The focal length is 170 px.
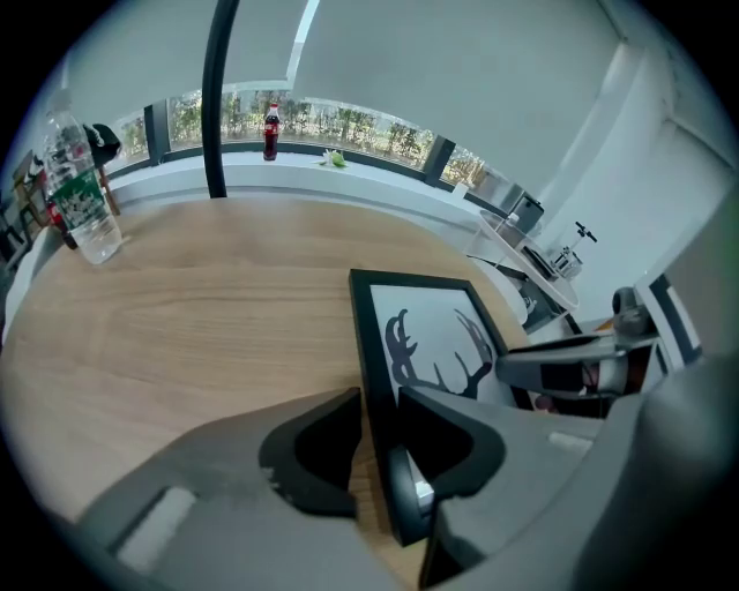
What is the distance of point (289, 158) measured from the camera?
62.5 centimetres

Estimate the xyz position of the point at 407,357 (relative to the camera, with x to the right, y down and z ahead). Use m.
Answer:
(0.027, 0.045, 0.127)

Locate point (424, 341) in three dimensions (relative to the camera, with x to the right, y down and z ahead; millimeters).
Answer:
(44, 36, 136)

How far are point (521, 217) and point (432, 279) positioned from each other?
1305mm

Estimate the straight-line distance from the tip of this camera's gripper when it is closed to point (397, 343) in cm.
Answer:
3.1

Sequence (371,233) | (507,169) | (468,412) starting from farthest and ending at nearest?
1. (507,169)
2. (371,233)
3. (468,412)

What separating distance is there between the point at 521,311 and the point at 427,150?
3.387 feet

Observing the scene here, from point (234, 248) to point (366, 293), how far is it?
14.2 cm

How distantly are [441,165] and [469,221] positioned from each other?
14.05 inches

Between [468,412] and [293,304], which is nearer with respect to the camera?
[468,412]

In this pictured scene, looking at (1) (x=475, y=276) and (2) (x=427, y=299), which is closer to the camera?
(2) (x=427, y=299)

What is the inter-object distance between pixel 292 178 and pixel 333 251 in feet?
2.181

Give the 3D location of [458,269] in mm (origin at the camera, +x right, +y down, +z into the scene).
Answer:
(127, -41, 233)

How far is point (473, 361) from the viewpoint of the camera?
0.132 metres

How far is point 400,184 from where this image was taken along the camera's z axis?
2.375 ft

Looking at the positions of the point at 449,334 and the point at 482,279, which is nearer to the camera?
the point at 449,334

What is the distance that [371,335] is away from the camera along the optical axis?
13.2 centimetres

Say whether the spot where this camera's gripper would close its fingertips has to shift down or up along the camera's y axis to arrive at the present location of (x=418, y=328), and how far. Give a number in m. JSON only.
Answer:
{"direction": "up", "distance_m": 0.028}

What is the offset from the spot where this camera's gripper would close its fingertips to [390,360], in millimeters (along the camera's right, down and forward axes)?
(7, -7, 14)

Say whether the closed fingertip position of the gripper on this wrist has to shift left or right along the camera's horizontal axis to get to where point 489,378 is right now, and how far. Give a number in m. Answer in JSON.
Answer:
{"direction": "right", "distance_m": 0.099}

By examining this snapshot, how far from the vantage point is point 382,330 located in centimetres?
13.5

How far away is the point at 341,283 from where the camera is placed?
0.515 ft

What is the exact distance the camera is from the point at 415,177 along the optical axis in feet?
2.927

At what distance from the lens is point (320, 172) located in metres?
0.599

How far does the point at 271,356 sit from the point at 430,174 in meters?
1.134

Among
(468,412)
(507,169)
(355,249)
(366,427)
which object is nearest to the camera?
(468,412)

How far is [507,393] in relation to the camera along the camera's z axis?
130 millimetres
